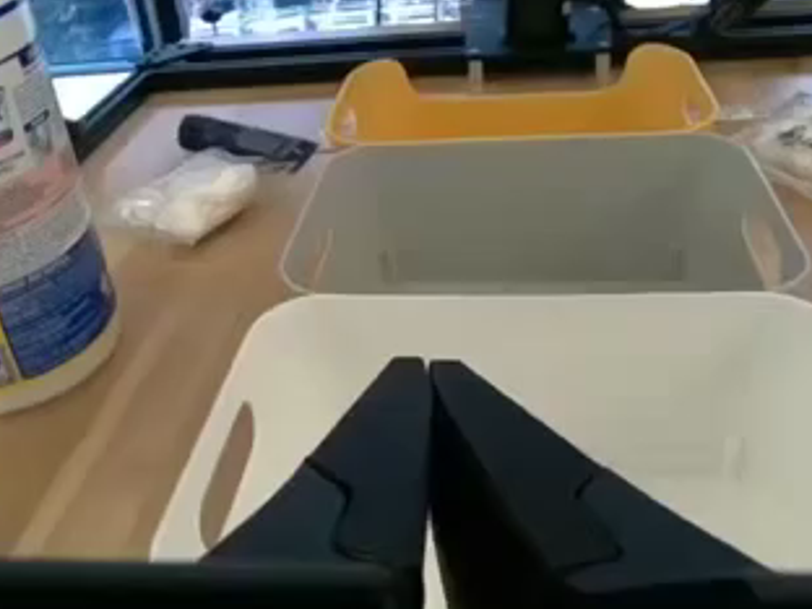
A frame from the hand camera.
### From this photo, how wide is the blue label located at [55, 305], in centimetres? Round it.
I'd estimate 6 cm.

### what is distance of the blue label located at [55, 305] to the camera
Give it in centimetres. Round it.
Around 39 cm.

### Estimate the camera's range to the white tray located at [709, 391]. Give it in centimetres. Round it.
The depth is 29 cm.

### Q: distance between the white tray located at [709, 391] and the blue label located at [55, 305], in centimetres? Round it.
I get 28 cm.

